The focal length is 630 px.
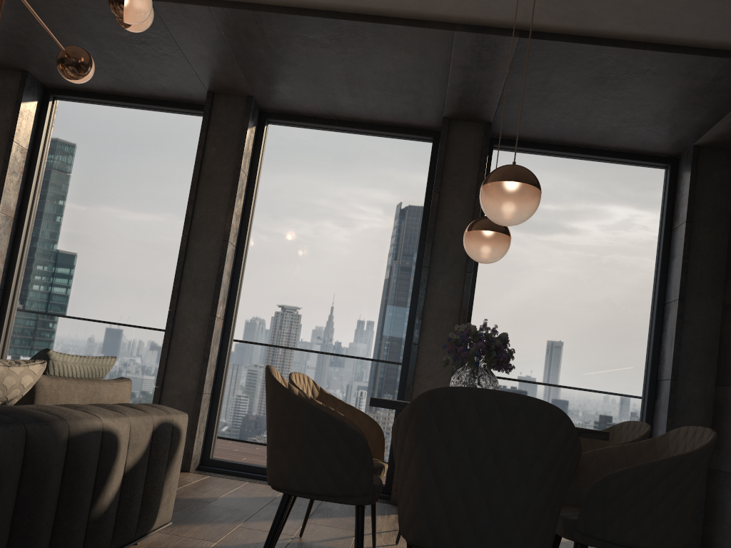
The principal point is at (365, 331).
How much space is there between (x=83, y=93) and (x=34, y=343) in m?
2.19

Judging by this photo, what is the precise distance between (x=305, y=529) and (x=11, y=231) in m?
3.74

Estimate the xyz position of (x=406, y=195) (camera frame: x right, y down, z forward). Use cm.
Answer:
(34, -113, 520)

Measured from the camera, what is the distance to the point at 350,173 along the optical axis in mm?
5253

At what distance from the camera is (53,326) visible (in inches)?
207

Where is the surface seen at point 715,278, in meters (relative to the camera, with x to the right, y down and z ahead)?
(2.62, -0.40, 4.72)

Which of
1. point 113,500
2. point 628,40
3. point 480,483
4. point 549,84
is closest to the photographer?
point 480,483

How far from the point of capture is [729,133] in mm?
4555

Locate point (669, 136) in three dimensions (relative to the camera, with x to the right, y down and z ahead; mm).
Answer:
(2284, -1465, 4730)

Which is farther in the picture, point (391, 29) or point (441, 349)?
point (441, 349)

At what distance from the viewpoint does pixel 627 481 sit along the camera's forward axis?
81.0 inches

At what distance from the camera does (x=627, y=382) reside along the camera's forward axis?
4.94 meters

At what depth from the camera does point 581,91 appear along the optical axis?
168 inches

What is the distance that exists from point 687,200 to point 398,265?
224cm

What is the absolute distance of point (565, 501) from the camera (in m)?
2.51

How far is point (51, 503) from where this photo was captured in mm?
1769

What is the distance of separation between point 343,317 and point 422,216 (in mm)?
1044

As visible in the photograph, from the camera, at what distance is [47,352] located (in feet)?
7.49

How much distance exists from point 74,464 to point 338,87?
366cm

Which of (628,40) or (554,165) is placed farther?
(554,165)

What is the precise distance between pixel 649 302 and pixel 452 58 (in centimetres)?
246

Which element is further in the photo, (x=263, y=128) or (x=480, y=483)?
(x=263, y=128)

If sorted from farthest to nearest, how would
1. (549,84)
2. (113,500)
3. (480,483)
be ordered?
(549,84) > (113,500) > (480,483)
